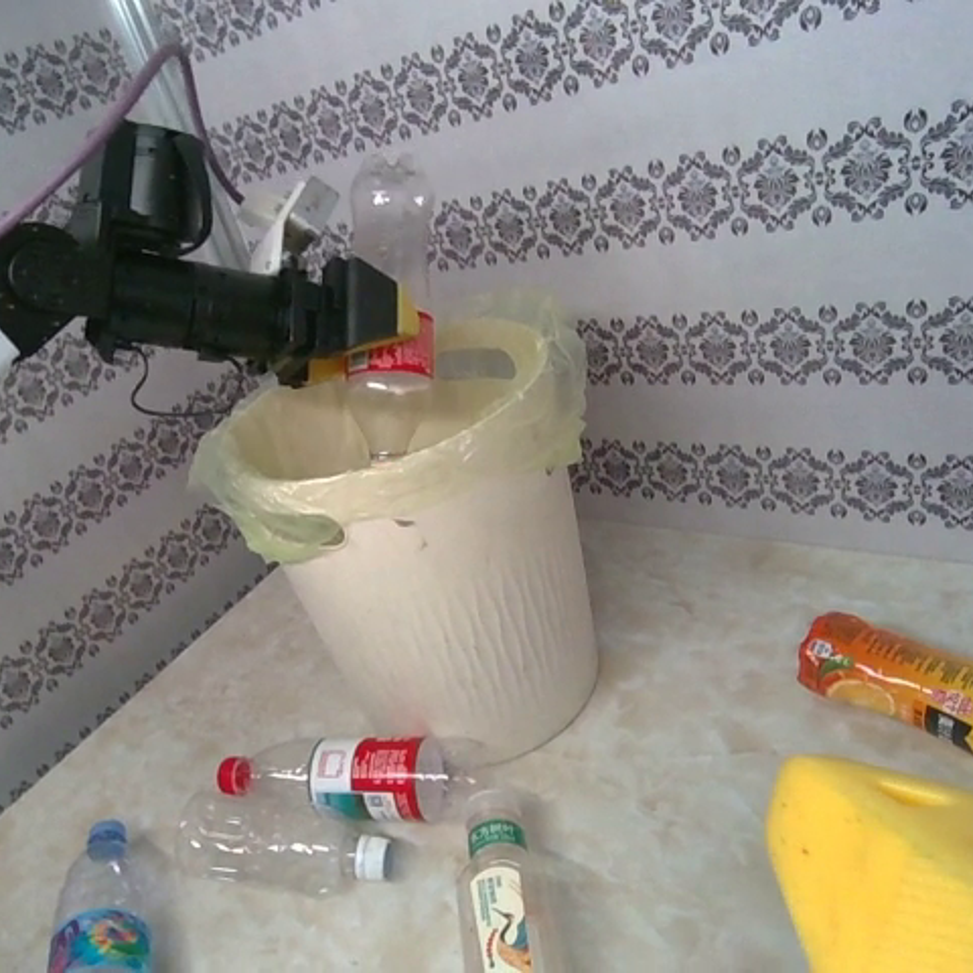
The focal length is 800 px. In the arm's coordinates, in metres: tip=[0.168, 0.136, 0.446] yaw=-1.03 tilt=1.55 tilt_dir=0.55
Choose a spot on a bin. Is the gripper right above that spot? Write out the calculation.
Bin: pixel (432, 562)
Spot straight below the gripper: below the image
Gap right in the image ~ -0.027 m
Gap up in the image ~ 0.391 m
Image right, in the arm's axes = (cos(yaw), sin(yaw)) = (cos(-1.03), sin(-1.03)) = (0.515, -0.857)
Image up, in the arm's axes = (-sin(yaw), cos(yaw)) = (0.857, 0.515)
Move = gap right * image right + gap up * image up = -0.027 * (0.515, -0.857) + 0.391 * (0.857, 0.515) = (0.321, 0.225) m
Target = tip + move = (0.168, 0.136) + (0.321, 0.225) = (0.489, 0.361) m
Length of the move = sqrt(0.321**2 + 0.225**2) = 0.392 m
Lined up (within 0.02 m)? 0.392 >= 0.02, so no
